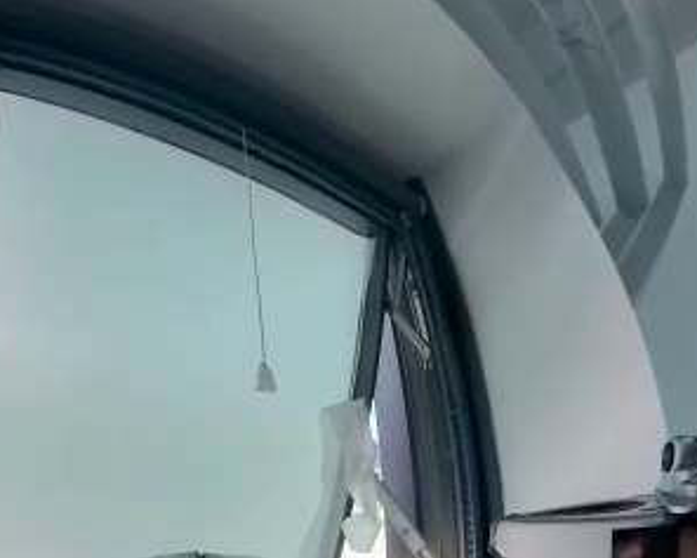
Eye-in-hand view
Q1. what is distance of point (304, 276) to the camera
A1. about 674mm

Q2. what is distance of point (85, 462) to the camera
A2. about 328mm

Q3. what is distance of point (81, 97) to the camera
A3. about 391mm

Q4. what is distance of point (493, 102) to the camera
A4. about 703mm

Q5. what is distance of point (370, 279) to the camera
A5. about 784mm

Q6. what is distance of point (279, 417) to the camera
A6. about 574mm

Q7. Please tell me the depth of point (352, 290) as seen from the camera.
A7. about 763mm

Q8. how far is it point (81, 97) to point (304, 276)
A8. about 468mm

